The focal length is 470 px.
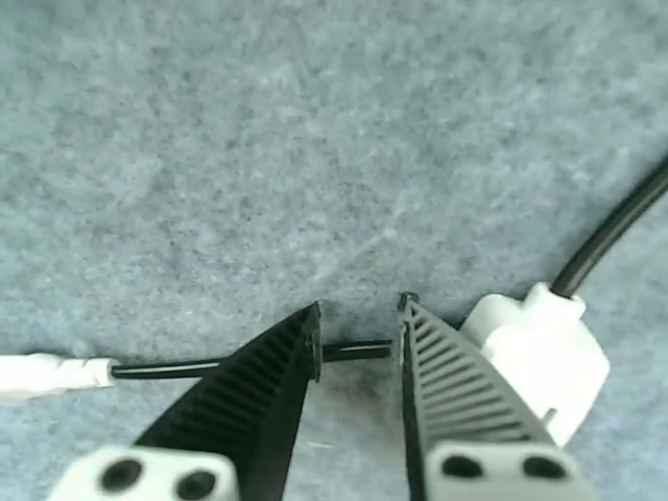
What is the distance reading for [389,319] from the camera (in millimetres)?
123

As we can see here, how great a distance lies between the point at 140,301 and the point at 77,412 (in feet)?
0.20

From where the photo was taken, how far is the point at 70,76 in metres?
0.10

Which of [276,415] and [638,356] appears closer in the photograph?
[276,415]

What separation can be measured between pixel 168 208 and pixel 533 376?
92 millimetres

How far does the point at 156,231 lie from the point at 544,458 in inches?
3.69

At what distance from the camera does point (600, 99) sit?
0.09 m

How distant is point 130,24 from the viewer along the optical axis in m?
0.09

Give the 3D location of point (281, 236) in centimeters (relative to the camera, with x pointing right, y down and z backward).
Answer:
(-1.3, -0.3, -11.1)

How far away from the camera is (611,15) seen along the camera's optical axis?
3.16 inches

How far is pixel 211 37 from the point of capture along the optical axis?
0.09 m

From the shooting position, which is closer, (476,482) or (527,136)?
(476,482)

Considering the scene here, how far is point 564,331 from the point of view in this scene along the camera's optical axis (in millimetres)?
108

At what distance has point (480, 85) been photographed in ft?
0.29

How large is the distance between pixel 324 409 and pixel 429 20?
112 millimetres

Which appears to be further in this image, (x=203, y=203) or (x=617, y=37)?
(x=203, y=203)

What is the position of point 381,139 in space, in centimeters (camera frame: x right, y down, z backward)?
(1.0, -2.3, -9.6)
